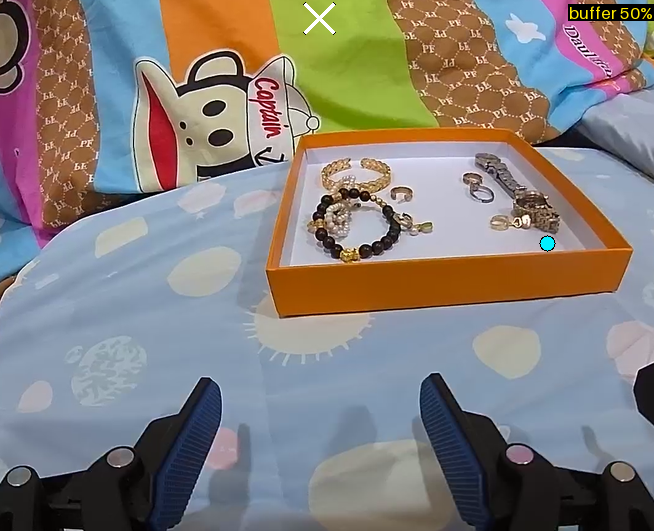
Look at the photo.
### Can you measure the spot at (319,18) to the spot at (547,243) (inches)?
14.1 in.

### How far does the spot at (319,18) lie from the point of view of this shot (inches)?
15.1 in.

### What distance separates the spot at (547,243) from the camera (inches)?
8.9 in.

